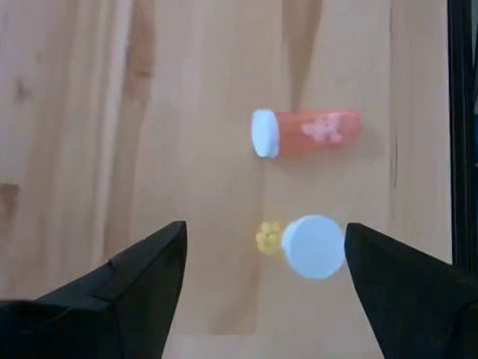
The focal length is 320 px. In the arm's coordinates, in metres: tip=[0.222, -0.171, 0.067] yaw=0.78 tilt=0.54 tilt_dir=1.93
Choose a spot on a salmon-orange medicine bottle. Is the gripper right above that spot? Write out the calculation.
Salmon-orange medicine bottle: pixel (299, 133)
Going straight down, the gripper lands at: (226, 234)
Error right in the image ≈ 0.044 m
Error up in the image ≈ 0.063 m
Image right, in the arm's axes = (cos(yaw), sin(yaw)) = (cos(0.78), sin(0.78)) = (0.711, 0.703)
Image up, in the arm's axes = (-sin(yaw), cos(yaw)) = (-0.703, 0.711)
Move = error right · image right + error up · image up = 0.044 · (0.711, 0.703) + 0.063 · (-0.703, 0.711) = (-0.013, 0.076) m
Goal = tip + move = (0.222, -0.171) + (-0.013, 0.076) = (0.209, -0.095) m
Distance to move = √((-0.013)² + 0.076²) = 0.077 m
Lined up (within 0.02 m)? 0.077 ≥ 0.02, so no
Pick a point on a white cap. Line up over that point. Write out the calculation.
White cap: pixel (313, 242)
Going straight down, the gripper lands at: (226, 234)
Error right in the image ≈ 0.020 m
Error up in the image ≈ -0.003 m
Image right, in the arm's axes = (cos(yaw), sin(yaw)) = (cos(0.78), sin(0.78)) = (0.711, 0.703)
Image up, in the arm's axes = (-sin(yaw), cos(yaw)) = (-0.703, 0.711)
Move = error right · image right + error up · image up = 0.020 · (0.711, 0.703) + (-0.003) · (-0.703, 0.711) = (0.016, 0.012) m
Goal = tip + move = (0.222, -0.171) + (0.016, 0.012) = (0.238, -0.159) m
Distance to move = √(0.016² + 0.012²) = 0.02000 m
Lined up before moving (within 0.02 m)? 0.02000 ≥ 0.02, so no
